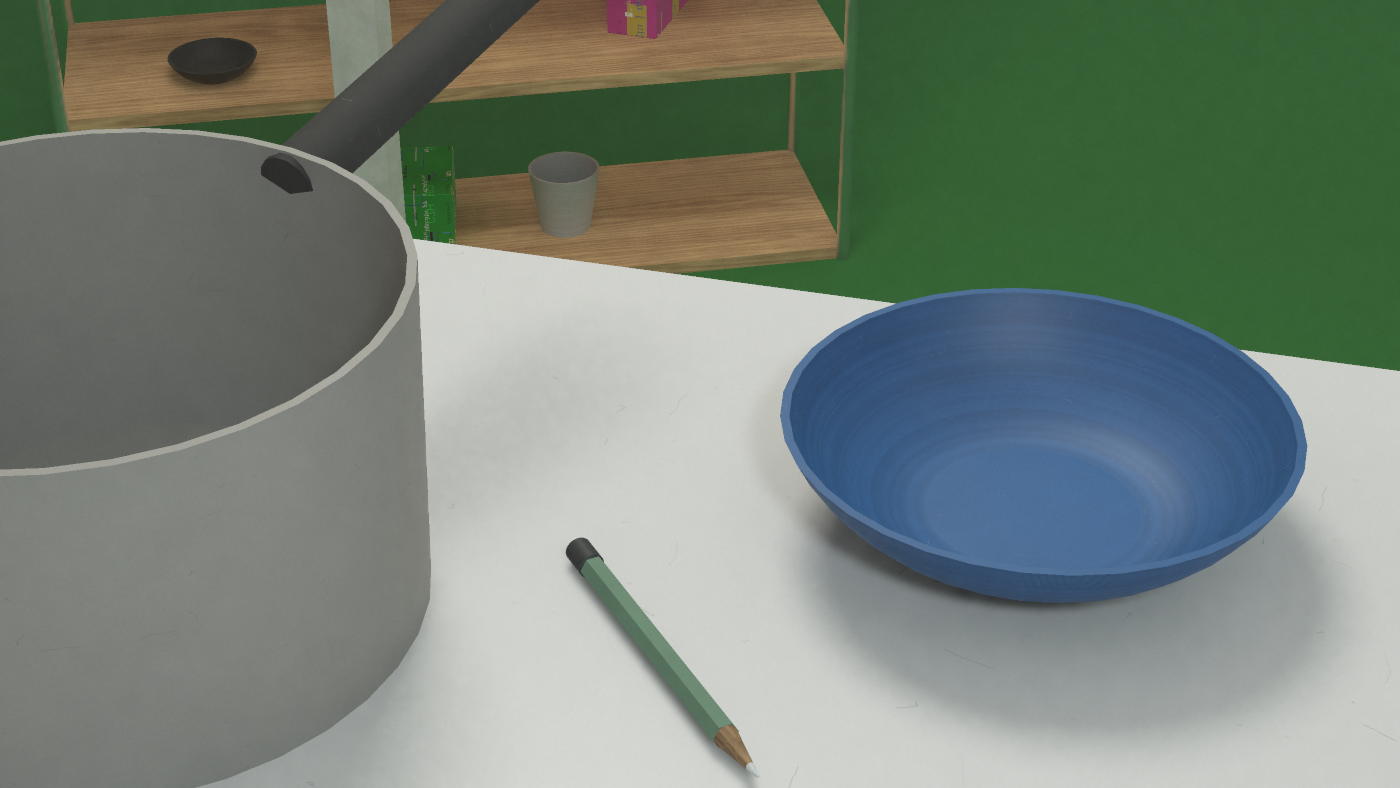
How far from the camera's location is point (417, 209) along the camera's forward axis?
2732 mm

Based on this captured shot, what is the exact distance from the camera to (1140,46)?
10.834 feet

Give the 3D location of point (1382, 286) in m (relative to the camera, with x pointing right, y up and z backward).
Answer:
(0.801, 0.126, -2.727)

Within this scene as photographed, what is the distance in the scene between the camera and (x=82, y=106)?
8.295 ft

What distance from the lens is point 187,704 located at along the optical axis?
2.110 feet

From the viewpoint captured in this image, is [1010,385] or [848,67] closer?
[1010,385]

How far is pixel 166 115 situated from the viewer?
2519 millimetres

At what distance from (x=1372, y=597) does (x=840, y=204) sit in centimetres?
202.5

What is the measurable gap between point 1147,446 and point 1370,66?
2620mm

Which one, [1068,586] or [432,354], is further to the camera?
[432,354]

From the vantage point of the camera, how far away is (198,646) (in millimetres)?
634

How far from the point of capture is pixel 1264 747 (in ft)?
2.21

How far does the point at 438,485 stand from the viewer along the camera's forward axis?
0.79 m

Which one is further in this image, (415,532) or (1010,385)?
(1010,385)

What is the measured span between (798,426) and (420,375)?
0.432ft

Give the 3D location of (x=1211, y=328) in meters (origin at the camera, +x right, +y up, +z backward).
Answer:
(0.582, 0.075, -2.646)

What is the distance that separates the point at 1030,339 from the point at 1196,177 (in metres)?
2.22

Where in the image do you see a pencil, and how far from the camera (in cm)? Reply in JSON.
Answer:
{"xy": [659, 651], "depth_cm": 69.9}
